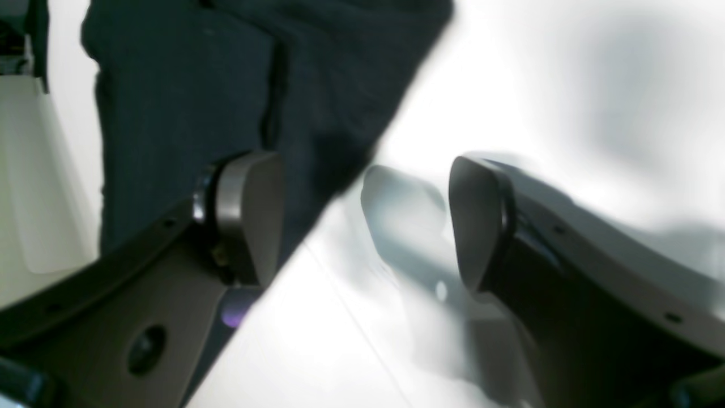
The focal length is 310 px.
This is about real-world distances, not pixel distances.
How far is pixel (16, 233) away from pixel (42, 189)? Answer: 11.4 centimetres
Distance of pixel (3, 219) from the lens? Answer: 62.1 centimetres
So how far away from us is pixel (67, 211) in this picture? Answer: 68.0 centimetres
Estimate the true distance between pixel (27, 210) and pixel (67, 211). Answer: 6.7 centimetres
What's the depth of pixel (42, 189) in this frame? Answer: 68.4 centimetres
